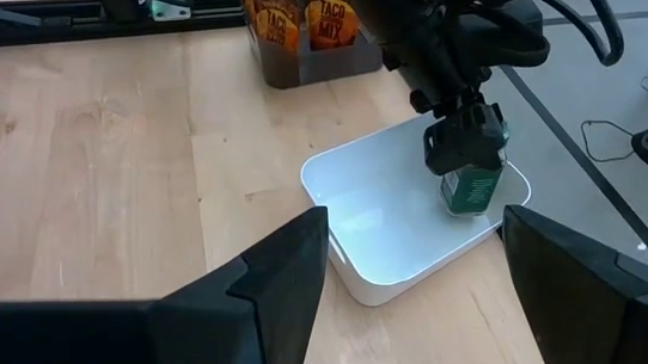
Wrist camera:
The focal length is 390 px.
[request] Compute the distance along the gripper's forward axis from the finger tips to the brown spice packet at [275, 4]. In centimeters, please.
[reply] about 41 centimeters
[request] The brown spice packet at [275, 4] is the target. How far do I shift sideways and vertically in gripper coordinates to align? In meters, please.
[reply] left 0.14 meters, up 0.07 meters
